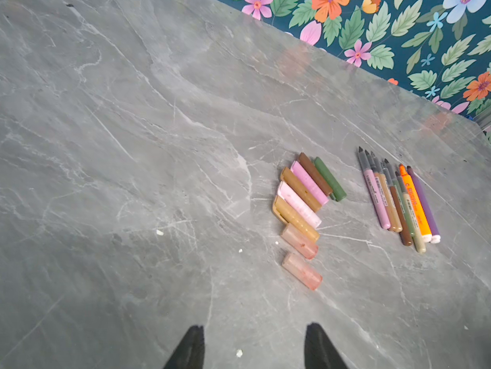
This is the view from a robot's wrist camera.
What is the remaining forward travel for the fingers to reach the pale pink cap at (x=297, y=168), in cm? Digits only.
22.2

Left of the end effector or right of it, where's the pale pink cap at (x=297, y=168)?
right

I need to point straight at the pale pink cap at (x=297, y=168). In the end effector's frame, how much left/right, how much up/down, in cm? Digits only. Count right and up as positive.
[5.0, -3.2]

